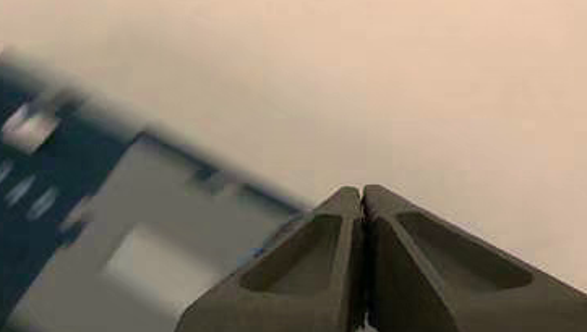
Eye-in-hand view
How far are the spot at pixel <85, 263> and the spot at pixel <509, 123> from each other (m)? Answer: 0.271
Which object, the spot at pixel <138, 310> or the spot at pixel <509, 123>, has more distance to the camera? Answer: spot at pixel <509, 123>
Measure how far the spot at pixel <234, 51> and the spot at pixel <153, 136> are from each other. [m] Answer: 0.140
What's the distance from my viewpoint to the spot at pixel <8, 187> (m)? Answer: 0.357
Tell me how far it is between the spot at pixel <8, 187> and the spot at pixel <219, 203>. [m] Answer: 0.108
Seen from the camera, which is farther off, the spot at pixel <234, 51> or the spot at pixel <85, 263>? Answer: spot at pixel <234, 51>
